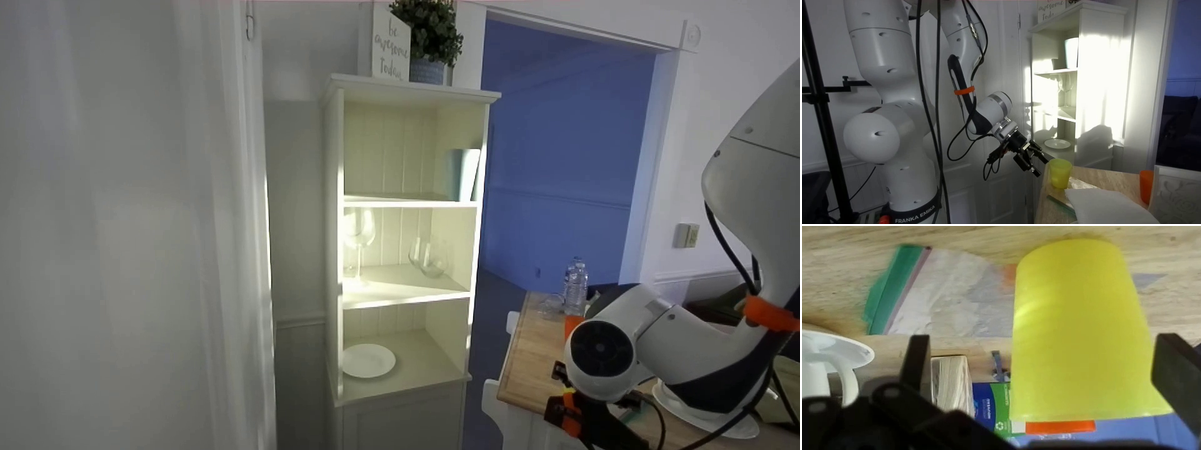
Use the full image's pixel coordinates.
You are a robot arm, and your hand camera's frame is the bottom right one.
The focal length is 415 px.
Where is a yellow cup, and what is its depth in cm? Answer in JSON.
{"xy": [1080, 334], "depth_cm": 18.4}
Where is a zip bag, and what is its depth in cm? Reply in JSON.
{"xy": [957, 290], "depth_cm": 27.2}
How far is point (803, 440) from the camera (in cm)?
9.4
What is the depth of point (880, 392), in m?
0.114
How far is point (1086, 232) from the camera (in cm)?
20.6
